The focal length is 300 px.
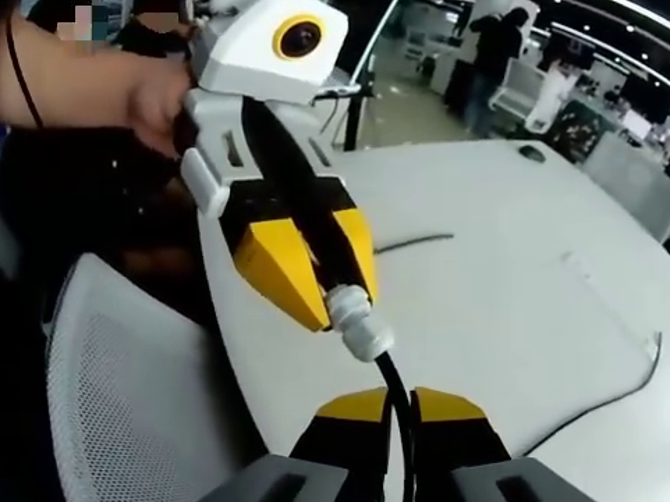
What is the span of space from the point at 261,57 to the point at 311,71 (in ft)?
0.110

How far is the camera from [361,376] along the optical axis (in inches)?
11.81

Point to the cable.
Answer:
(392,376)

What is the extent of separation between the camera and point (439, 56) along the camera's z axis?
130.13 inches

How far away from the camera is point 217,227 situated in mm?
439

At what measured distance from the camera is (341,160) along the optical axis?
1.968 feet

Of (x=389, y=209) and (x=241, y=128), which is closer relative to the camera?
(x=241, y=128)

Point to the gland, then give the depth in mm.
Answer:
(360,320), 118 mm

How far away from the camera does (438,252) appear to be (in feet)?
1.430

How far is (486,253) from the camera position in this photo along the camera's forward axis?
1.450 ft

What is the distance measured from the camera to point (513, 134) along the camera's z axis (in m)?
2.341

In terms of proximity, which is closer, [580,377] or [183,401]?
[183,401]

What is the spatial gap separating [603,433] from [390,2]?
0.785 metres

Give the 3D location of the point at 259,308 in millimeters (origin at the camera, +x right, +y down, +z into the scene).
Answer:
(-94, 69, 351)

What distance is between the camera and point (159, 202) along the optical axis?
68.9 centimetres

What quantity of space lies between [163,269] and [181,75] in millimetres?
590

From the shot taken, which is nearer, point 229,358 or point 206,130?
point 206,130

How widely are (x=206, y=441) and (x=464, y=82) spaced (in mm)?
3940

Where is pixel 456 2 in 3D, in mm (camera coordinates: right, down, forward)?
(1806, -4318, 3381)
